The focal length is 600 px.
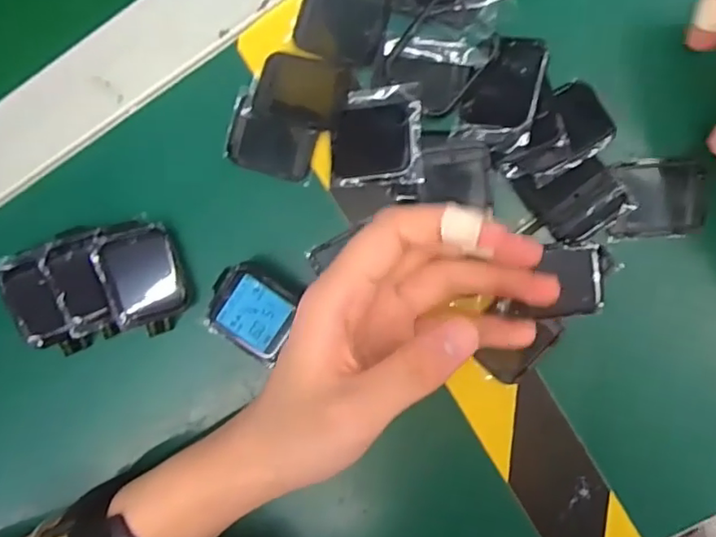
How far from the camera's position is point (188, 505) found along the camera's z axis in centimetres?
23.8

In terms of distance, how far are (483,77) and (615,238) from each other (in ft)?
0.297

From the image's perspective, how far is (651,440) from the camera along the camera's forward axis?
10.51 inches

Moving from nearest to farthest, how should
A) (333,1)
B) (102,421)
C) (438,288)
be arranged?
(438,288) → (333,1) → (102,421)

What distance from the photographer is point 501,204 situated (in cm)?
26.4

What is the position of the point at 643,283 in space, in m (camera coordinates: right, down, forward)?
(0.128, 0.007, 0.264)

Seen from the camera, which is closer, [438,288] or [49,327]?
[438,288]

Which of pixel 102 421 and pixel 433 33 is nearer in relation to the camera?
pixel 433 33

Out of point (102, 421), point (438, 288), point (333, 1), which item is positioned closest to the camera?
point (438, 288)

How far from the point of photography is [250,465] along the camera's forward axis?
0.228 metres

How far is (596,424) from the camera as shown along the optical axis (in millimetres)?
269

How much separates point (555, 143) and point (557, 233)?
3.8 cm

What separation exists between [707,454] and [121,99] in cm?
31.8

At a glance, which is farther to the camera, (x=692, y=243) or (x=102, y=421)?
(x=102, y=421)

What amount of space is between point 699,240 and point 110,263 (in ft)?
0.852

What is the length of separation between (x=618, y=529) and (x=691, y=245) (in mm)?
133

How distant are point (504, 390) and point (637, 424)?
0.063 metres

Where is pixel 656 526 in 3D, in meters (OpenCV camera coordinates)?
(0.136, 0.117, 0.263)

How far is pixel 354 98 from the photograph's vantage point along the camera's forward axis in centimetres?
27.3

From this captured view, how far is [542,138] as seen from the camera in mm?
254

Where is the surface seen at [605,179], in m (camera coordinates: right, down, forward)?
(0.105, -0.037, 0.252)

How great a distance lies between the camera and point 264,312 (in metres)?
0.270

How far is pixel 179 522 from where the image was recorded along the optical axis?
9.39 inches
